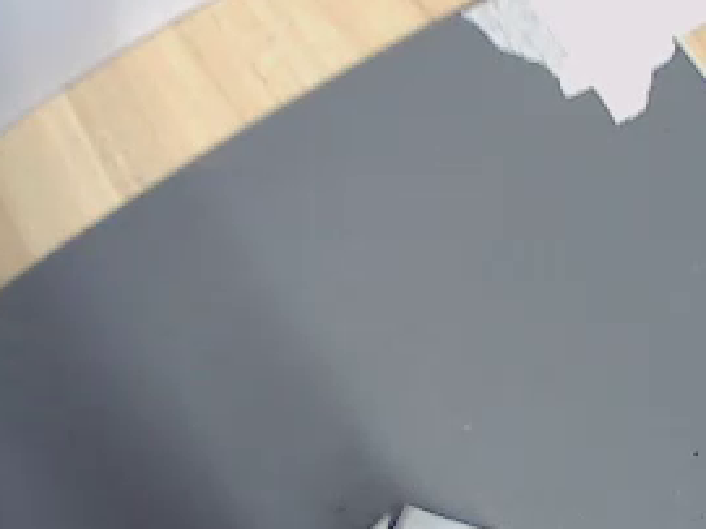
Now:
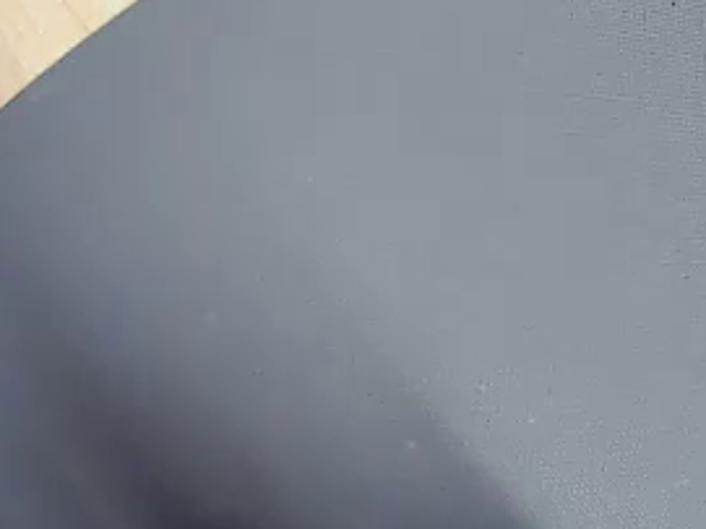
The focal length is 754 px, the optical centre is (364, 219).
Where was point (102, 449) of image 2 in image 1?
[244, 426]
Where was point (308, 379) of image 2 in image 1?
[399, 381]
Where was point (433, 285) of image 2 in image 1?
[486, 323]
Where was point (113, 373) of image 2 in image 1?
[259, 372]
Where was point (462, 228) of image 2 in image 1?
[508, 286]
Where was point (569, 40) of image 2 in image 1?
[588, 158]
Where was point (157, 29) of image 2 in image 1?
[300, 128]
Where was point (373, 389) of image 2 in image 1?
[443, 391]
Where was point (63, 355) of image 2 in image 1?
[220, 357]
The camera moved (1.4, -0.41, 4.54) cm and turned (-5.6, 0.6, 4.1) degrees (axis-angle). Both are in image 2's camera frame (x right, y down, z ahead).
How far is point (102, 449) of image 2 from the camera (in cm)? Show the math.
In image 1: (244, 426)
Lens distortion: too large to triangulate
Estimated depth ≈ 8.9 cm
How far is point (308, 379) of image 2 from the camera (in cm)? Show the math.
In image 1: (399, 381)
Lens distortion: small
With the camera's turn undone = (399, 381) rotated by (5.6, -0.6, -4.1) degrees = (399, 303)
Shift in x = 399 - 308 = 91 px
Pixels from centre = 399 - 364 = 35 px
Depth = (focal length * move right - pixels from centre * move ahead) / shift = (754 * 1.4 - 35 * 4.54) / 91 = (1055.6 - 158.9) / 91 = 896.7 / 91 = 9.9 cm
